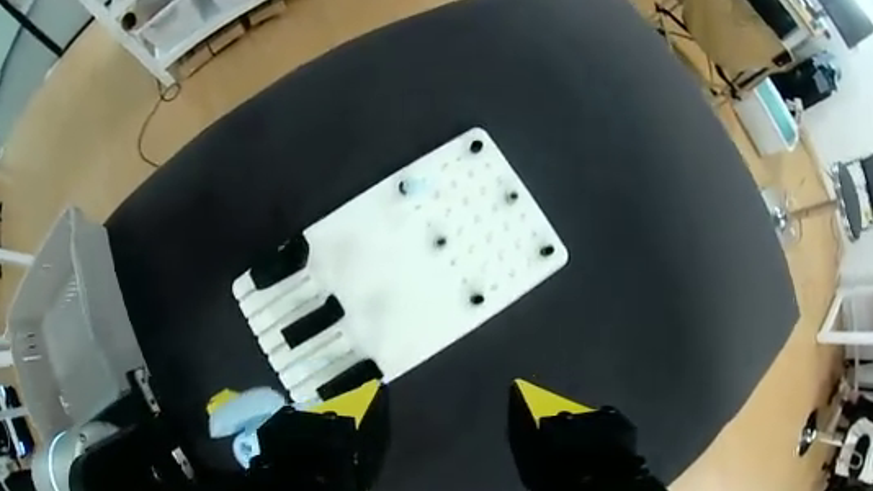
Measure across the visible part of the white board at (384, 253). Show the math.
Actual span ≈ 16.0 cm
Edges: (352, 201), (444, 348)
Span in the image = sqrt((444 - 352)^2 + (348 - 201)^2) = 173 px
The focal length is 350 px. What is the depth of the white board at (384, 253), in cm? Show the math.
Depth = focal length * actual span / span in the image = 350 * 16.0 / 173 = 32.4 cm
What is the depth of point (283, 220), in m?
0.309
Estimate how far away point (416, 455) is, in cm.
29.7
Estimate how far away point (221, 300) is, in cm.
29.3
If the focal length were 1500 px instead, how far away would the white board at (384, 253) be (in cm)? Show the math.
Depth = focal length * actual span / span in the image = 1500 * 16.0 / 173 = 138.7 cm
